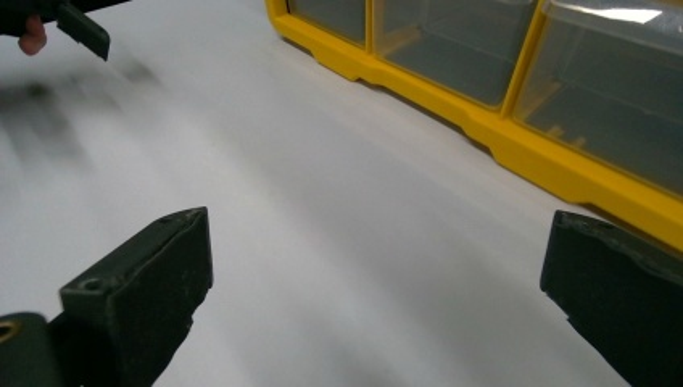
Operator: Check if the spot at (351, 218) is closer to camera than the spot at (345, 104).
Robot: Yep.
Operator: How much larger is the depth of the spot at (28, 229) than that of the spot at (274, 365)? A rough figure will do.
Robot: 6cm.
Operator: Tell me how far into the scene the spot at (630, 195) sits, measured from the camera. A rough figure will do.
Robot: 18cm.
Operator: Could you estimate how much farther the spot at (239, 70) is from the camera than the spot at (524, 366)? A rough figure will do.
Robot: 18cm.
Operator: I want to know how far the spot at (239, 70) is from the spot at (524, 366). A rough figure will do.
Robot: 31cm.
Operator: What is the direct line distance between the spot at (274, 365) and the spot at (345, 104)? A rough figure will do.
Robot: 20cm.
